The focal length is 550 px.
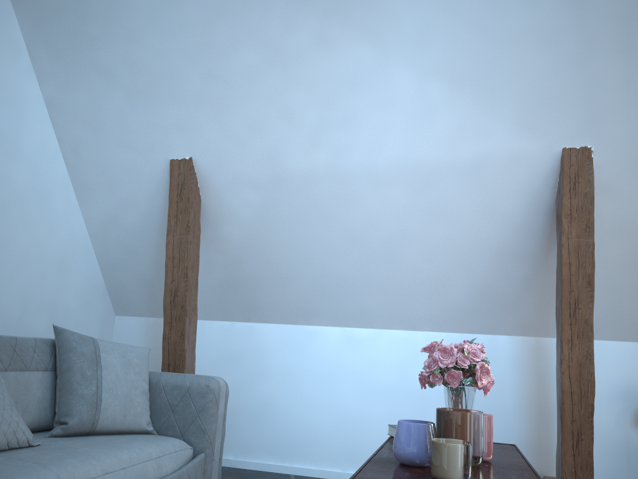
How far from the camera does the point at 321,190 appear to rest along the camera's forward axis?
3.25 metres

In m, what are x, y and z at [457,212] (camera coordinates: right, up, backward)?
(0.78, 0.15, -3.12)

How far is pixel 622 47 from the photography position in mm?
2559

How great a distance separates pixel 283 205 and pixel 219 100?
710 millimetres

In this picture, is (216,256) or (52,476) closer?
(52,476)

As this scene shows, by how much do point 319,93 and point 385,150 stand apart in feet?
1.56

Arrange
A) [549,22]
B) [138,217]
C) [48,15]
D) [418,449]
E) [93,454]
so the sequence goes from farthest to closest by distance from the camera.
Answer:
[138,217], [48,15], [549,22], [93,454], [418,449]

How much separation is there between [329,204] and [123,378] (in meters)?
1.47

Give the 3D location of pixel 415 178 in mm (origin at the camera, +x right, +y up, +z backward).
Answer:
(540, 342, -3080)

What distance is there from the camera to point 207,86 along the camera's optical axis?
3098mm

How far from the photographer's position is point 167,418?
275cm

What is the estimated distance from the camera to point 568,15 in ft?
8.36

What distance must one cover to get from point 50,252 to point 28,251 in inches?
7.2

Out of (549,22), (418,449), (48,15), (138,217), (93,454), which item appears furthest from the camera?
(138,217)

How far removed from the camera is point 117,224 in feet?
12.1

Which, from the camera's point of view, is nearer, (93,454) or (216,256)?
(93,454)

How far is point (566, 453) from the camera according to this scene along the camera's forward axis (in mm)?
2741

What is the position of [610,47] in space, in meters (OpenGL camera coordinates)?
(1.36, 0.89, -2.57)

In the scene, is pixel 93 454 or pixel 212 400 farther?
pixel 212 400

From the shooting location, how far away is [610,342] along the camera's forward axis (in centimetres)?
329

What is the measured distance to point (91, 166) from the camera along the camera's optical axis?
353cm

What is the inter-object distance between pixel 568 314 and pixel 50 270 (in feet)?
9.87

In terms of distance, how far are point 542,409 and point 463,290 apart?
842mm
